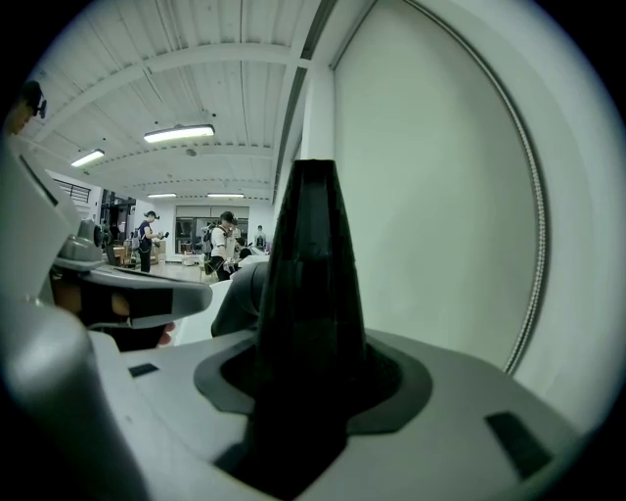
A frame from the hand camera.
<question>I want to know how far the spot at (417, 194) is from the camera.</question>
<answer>roughly 34.0 centimetres</answer>
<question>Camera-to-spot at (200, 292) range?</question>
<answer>roughly 12.5 centimetres</answer>
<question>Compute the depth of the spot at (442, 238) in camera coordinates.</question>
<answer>roughly 27.9 centimetres</answer>
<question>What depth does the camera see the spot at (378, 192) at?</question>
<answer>roughly 49.5 centimetres</answer>
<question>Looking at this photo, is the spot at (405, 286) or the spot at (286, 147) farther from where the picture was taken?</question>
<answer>the spot at (286, 147)</answer>
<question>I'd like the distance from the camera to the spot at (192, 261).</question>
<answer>roughly 455.0 centimetres</answer>
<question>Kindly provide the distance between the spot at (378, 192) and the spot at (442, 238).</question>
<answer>roughly 29.4 centimetres</answer>
